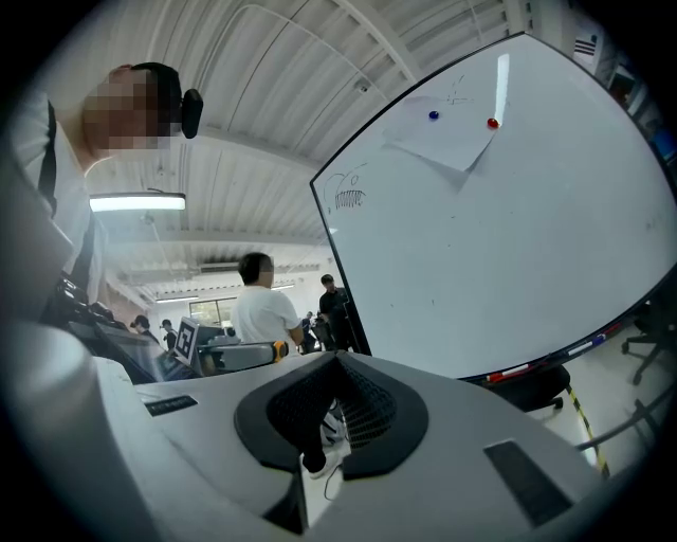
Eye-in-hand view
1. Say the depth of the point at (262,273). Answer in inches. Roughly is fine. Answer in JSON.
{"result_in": 40}
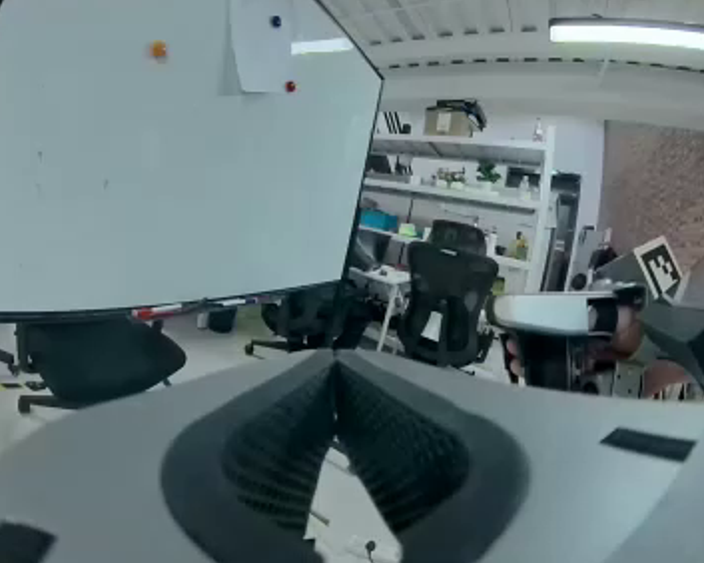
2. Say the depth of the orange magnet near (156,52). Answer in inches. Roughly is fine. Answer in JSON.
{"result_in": 15}
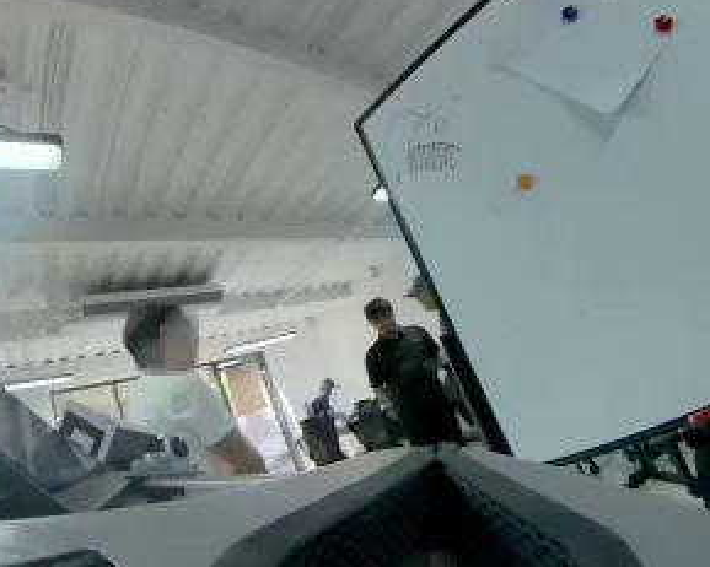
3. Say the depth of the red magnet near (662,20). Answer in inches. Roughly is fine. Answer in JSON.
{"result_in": 16}
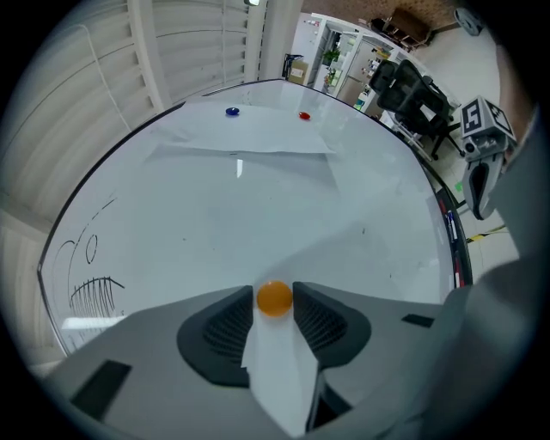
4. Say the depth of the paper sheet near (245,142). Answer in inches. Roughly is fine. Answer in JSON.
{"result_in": 8}
